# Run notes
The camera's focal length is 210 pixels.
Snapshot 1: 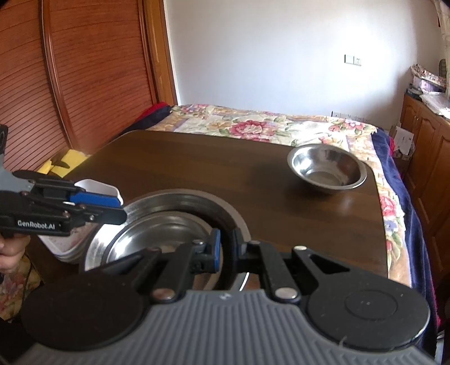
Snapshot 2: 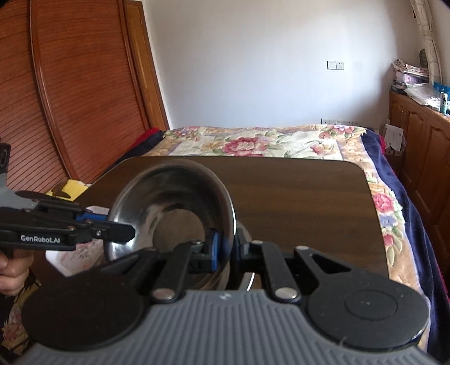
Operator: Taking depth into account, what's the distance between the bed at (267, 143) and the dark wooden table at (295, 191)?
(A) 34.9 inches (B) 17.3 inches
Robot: (A) 34.9 inches
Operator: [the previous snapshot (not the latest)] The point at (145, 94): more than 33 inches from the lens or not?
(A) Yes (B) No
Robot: (A) Yes
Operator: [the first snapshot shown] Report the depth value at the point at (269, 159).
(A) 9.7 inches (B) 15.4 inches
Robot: (B) 15.4 inches
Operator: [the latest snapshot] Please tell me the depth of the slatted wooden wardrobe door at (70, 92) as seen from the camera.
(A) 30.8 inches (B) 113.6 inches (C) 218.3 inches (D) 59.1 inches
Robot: (A) 30.8 inches
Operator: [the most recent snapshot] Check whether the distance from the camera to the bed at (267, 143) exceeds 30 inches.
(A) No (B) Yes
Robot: (B) Yes
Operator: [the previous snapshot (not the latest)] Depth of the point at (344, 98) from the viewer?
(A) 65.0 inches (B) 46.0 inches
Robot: (A) 65.0 inches
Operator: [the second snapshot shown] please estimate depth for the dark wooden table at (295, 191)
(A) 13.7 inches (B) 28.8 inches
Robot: (A) 13.7 inches
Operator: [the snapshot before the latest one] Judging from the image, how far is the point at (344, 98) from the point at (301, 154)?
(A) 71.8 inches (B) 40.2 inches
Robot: (A) 71.8 inches
